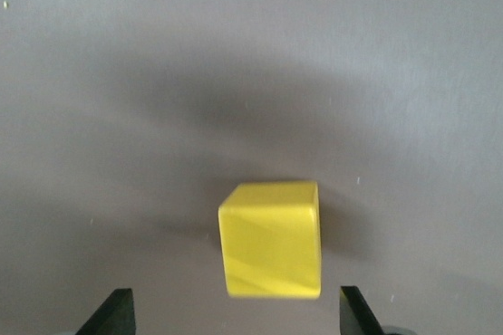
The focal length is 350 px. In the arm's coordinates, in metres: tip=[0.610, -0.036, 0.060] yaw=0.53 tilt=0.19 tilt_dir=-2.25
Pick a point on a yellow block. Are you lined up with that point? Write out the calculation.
Yellow block: pixel (269, 219)
Where the gripper would land: (244, 279)
Gap right in the image ≈ 0.013 m
Gap up in the image ≈ 0.033 m
Image right, in the arm's axes = (cos(yaw), sin(yaw)) = (cos(0.53), sin(0.53)) = (0.863, 0.506)
Image up, in the arm's axes = (-sin(yaw), cos(yaw)) = (-0.506, 0.863)
Move = gap right × image right + gap up × image up = 0.013 × (0.863, 0.506) + 0.033 × (-0.506, 0.863) = (-0.005, 0.035) m
New position = tip + move = (0.610, -0.036) + (-0.005, 0.035) = (0.605, -0.001) m
Distance to move = √((-0.005)² + 0.035²) = 0.035 m
Lined up (within 0.02 m)? 0.035 ≥ 0.02, so no
